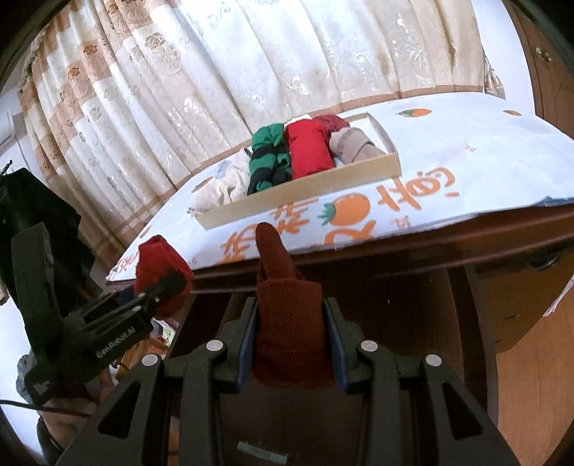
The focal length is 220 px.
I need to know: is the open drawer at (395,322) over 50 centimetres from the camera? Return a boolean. False
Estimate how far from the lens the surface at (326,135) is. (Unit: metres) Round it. 0.30 metres
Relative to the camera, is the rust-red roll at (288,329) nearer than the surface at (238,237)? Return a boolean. True
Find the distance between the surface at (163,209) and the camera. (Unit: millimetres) 638 millimetres
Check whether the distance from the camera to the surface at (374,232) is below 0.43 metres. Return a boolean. True
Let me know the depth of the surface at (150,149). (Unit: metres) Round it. 0.74 metres
